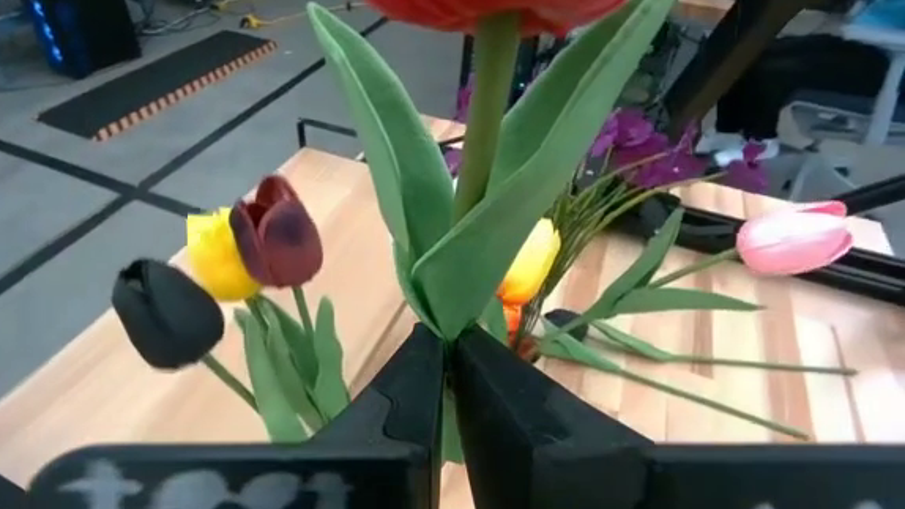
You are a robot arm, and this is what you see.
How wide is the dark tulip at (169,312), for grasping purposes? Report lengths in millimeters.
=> 44 mm
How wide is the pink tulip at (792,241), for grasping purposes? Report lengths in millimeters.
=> 32 mm
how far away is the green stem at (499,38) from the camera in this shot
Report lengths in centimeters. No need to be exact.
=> 8 cm
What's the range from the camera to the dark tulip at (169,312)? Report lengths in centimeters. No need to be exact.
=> 19 cm
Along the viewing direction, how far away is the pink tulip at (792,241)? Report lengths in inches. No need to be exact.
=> 10 in
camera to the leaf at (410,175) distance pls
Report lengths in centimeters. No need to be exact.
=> 11 cm
